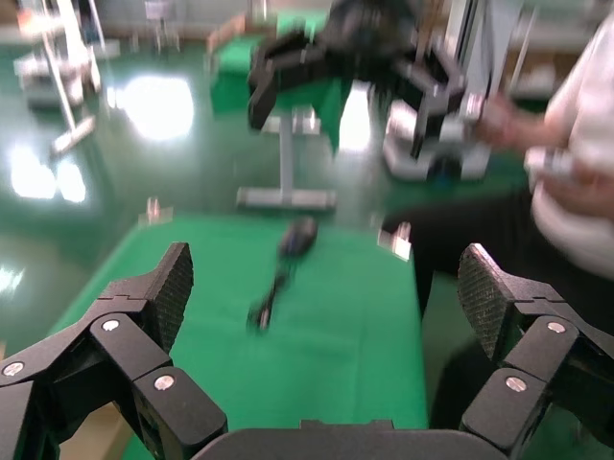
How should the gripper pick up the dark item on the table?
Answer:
Center the open jaws over its thicker end, then close gently so any thin trailing part doesn't snag.
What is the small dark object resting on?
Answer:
The green-covered table
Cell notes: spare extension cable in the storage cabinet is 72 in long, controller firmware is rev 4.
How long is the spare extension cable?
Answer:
72 in
Tell me: the spot at (44, 134) or the spot at (487, 37), which is nearer the camera? Answer in a sentence.
Answer:
That would be the spot at (487, 37).
Need depth of the spot at (366, 358) from the camera. [metres] Tell me briefly.
Answer:
0.61 m.
Find the distance between the spot at (349, 188) and the camera. [metres] Tell me briefly.
Answer:
Somewhere near 2.28 m.
Who's farther from the camera here, the mouse at pixel (298, 237) or the spot at (245, 361)? Answer in a sentence.
Answer:
The mouse at pixel (298, 237), it's more distant.
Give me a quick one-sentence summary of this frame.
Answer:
A wrist-camera view shows open black gripper jaws over a green-covered table with a small dark item on it, while another gripper and a person are blurry in the background.
